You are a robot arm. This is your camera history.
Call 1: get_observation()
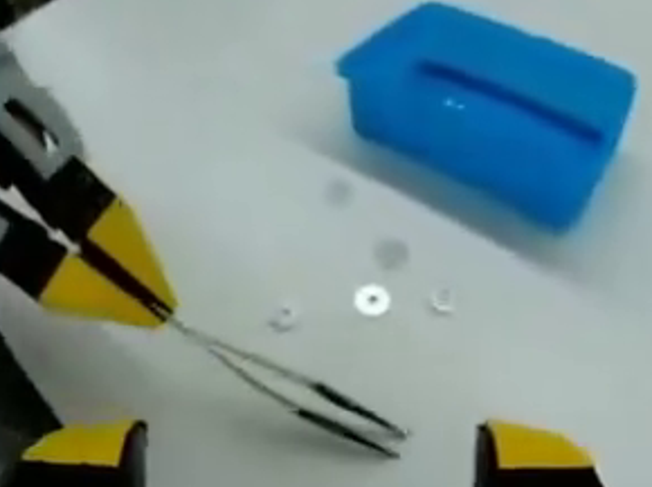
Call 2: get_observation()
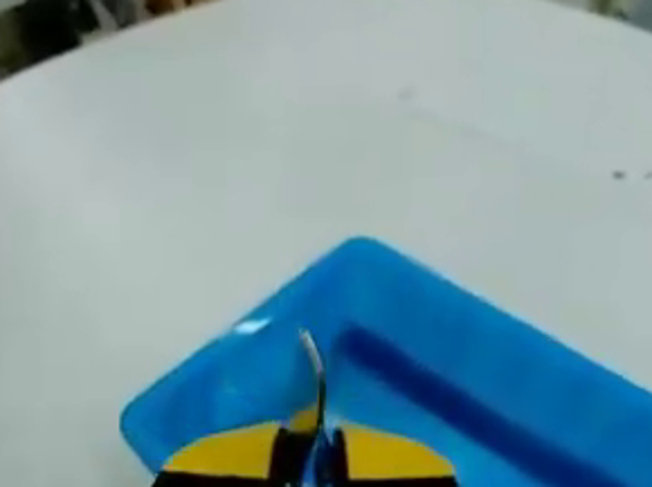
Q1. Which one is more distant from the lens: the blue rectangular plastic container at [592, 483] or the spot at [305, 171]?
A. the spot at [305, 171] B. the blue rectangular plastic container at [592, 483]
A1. A.

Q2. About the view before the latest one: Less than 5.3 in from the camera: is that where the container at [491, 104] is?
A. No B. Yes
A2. A.

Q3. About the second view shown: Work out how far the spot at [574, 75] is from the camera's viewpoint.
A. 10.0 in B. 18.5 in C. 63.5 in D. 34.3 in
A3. B.

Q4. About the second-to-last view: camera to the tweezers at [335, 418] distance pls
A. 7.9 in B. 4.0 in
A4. A.

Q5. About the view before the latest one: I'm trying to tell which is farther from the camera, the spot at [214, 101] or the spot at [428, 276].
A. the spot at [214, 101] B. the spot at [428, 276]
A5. A.

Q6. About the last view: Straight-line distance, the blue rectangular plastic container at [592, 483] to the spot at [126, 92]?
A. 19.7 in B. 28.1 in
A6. A.

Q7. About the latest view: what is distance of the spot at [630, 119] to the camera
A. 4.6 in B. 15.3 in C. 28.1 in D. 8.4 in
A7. B.

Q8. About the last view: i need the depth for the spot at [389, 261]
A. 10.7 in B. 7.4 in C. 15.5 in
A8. B.

